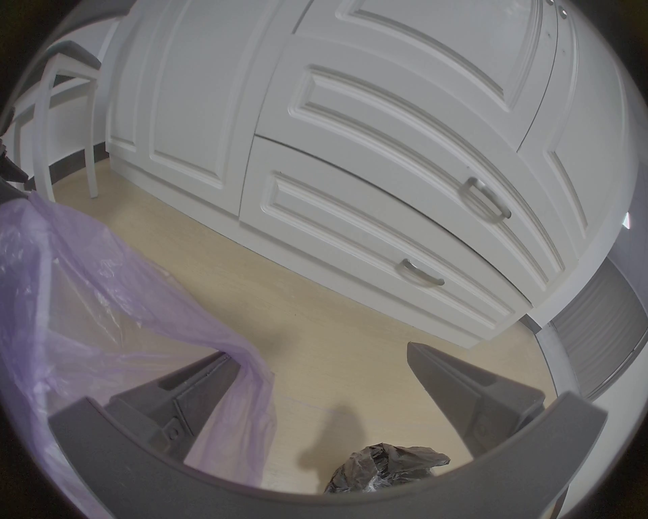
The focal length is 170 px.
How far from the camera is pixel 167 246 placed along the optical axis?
324mm

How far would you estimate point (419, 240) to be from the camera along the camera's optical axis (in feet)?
0.950

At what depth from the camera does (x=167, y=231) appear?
13.75 inches

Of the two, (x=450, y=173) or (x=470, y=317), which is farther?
(x=470, y=317)

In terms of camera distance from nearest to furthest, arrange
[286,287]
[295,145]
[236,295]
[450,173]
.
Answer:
1. [450,173]
2. [295,145]
3. [236,295]
4. [286,287]

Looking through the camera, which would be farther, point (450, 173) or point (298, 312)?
point (298, 312)

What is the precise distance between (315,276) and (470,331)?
18.51 inches

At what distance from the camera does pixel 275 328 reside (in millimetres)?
309

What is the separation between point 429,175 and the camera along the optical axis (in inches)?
8.77

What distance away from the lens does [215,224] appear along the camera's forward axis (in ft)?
1.325

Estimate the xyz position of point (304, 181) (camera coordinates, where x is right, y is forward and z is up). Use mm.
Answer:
(-33, 283, 133)

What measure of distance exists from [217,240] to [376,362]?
0.472m

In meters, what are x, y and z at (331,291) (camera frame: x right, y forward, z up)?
(0.021, 0.431, -0.080)

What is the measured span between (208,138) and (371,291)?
0.488m

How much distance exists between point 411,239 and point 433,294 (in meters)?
0.154

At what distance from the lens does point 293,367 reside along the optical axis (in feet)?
0.883

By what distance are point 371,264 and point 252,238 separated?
27.8 cm

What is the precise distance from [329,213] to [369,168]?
0.337 feet

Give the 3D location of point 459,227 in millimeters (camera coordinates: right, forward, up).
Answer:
(233, 250, 55)

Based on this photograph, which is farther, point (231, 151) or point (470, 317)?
point (470, 317)

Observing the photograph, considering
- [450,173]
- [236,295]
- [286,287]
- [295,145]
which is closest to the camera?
[450,173]

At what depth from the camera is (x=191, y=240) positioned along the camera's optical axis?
369mm

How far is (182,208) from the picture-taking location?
0.403 metres
